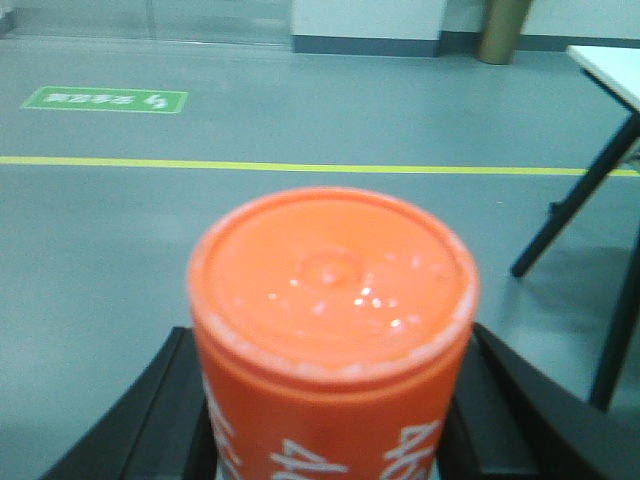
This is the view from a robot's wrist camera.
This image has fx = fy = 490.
Looking through the camera, point [547, 166] is about 2.33 m away.
The range from the camera to point [365, 337] is 0.08 m.
Point [379, 129] is at a depth of 2.55 m.
The range from the camera to point [333, 379] is 0.07 m.
Between point [394, 141] and point [592, 267], the one that comes first in depth is point [592, 267].
Point [532, 194] lies at roughly 2.10 m from the camera.
